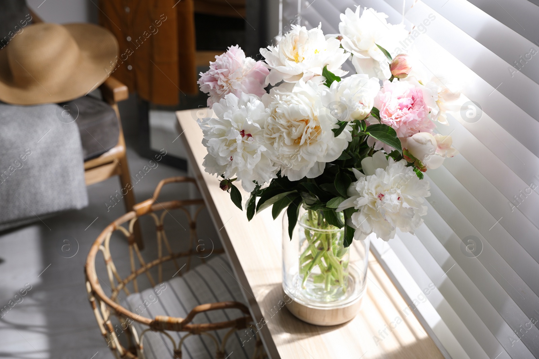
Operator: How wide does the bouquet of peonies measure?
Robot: around 0.376 meters
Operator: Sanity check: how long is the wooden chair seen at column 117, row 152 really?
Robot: around 0.812 meters
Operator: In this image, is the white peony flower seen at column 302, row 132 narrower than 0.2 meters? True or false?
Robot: true
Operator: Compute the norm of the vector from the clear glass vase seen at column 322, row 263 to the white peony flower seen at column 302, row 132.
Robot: around 0.318 meters
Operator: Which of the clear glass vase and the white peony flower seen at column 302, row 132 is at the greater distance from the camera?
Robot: the clear glass vase
